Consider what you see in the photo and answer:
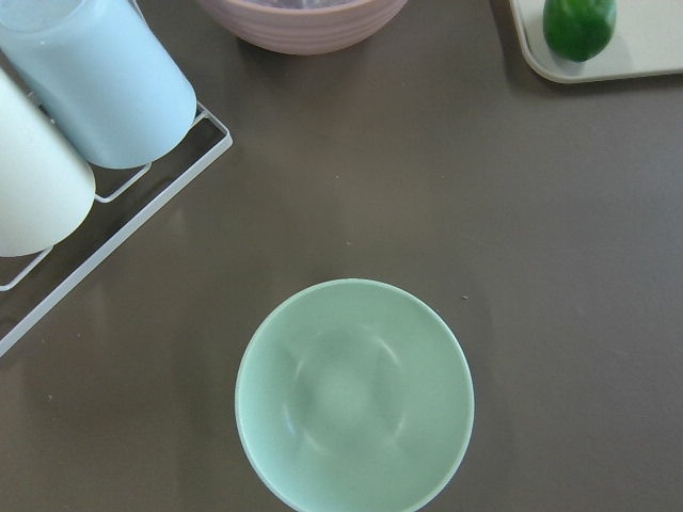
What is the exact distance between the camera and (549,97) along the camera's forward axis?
0.39 meters

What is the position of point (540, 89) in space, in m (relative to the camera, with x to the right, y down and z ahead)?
(0.158, -0.136, 0.396)

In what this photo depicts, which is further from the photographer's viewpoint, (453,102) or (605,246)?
(453,102)

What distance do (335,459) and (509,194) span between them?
0.743ft

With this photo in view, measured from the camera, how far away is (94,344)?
33.7cm

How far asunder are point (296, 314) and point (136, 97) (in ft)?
0.48

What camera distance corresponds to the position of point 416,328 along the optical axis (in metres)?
0.31

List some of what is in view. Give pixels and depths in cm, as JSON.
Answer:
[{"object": "mint-green bowl", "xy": [353, 396], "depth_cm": 33.4}, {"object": "pink bowl", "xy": [304, 21], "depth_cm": 30.4}]

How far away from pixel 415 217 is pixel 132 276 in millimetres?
207

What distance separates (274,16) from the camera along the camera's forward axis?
29.7 centimetres

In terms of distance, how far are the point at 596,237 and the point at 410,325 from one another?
0.548 feet

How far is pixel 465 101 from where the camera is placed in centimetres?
39.1

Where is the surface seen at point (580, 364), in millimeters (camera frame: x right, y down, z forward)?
(165, 73, 345)

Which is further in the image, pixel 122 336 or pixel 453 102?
pixel 453 102

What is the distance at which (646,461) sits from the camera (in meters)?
0.33

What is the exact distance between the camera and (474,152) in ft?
1.25

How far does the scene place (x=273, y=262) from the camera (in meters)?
0.35

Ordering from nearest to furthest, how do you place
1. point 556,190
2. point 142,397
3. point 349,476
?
point 349,476
point 142,397
point 556,190
